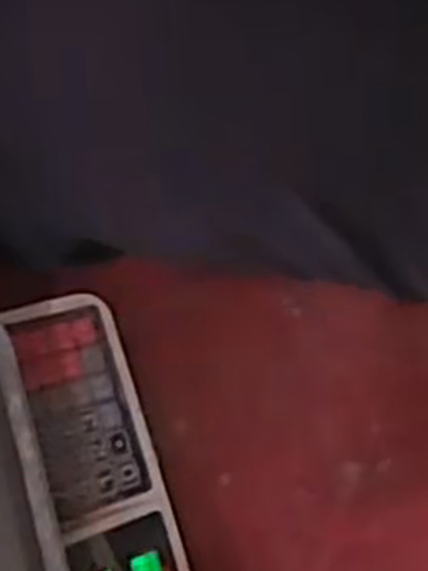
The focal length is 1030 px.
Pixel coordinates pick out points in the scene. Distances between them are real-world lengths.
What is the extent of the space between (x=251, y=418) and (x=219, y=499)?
54 mm

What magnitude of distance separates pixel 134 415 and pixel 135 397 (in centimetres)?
1.2

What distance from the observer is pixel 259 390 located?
685 millimetres

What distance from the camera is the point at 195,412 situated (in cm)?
68.0

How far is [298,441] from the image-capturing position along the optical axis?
68.4cm

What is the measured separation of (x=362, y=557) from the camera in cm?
68.0

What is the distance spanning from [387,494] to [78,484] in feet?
0.660

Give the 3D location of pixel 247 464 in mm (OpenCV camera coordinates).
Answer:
(20, 113, 680)

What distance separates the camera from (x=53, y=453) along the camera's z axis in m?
0.610

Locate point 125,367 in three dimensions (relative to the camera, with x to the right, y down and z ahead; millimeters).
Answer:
(-56, 51, 659)

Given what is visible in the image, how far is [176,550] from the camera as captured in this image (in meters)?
0.645

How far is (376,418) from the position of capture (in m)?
0.689

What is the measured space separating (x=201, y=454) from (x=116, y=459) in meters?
0.069

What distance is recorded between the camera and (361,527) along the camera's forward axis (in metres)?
0.681

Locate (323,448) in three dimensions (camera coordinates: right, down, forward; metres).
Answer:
(0.069, 0.103, 0.685)

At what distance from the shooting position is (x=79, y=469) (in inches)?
24.27
